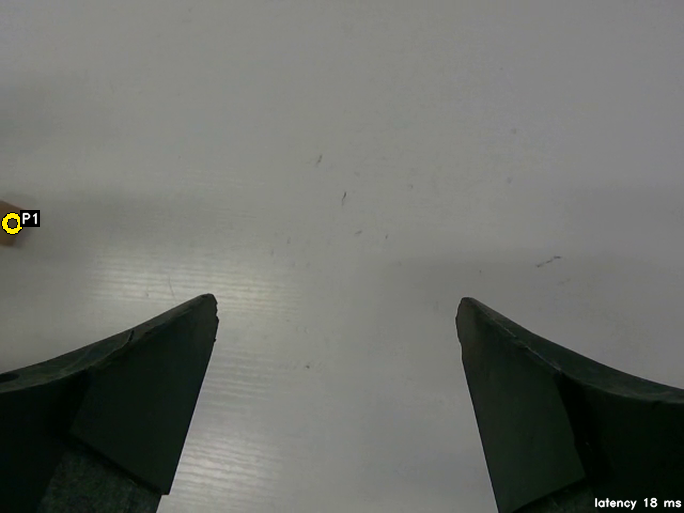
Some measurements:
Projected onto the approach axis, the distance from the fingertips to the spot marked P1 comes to 0.14 m.
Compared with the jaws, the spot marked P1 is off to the left.
